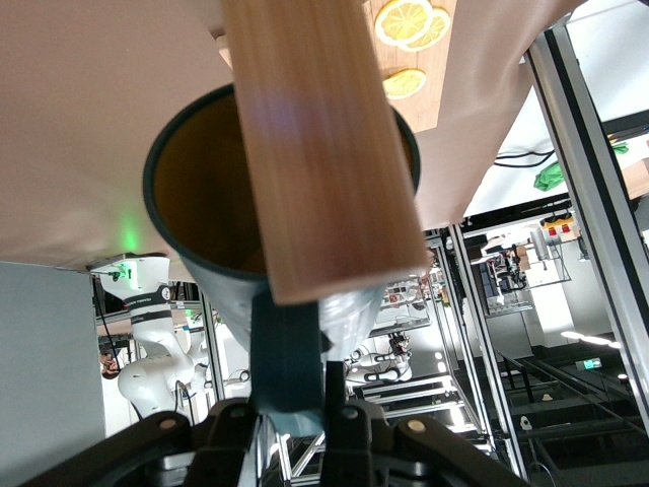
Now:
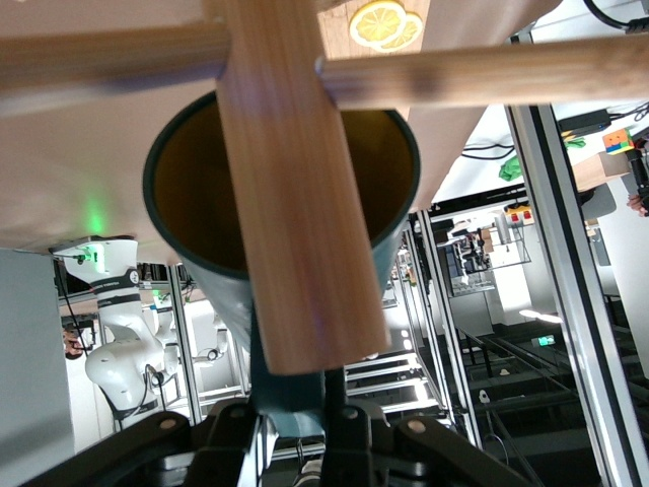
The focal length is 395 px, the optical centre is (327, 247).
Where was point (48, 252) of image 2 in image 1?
[85, 269]
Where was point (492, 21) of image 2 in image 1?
[524, 14]
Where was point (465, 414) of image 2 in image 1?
[507, 440]
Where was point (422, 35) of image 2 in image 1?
[450, 31]
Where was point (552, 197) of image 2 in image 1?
[597, 194]
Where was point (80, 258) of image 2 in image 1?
[115, 275]
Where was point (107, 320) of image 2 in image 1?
[140, 336]
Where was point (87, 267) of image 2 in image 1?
[122, 284]
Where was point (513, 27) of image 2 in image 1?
[546, 21]
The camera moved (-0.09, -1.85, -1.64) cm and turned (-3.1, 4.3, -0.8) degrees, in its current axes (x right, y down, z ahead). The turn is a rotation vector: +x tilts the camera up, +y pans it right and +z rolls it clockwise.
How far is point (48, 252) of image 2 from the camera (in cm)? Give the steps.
Same point in image 1: (85, 269)
Lens distortion: small
With the camera's turn undone = (85, 269) rotated by (3.1, -4.3, 0.8) degrees = (42, 244)
Shift in y = 244 - 252 = -8 px, too small to triangulate
Depth by eye: about 110.3 cm
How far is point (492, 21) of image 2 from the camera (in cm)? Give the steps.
Same point in image 1: (524, 14)
Lens distortion: small
With the camera's turn undone = (524, 14) rotated by (3.1, -4.3, 0.8) degrees = (497, -4)
Shift in y = -4 - 21 = -25 px
Pixels from centre = -4 - 247 = -251 px
Depth = (focal length * move down - pixels from centre * move ahead) / shift = (395 * (-1.85) - (-251) * (-1.64)) / (-25) = (-730.75 - 411.64) / (-25) = -1142.39 / (-25) = 45.7 cm
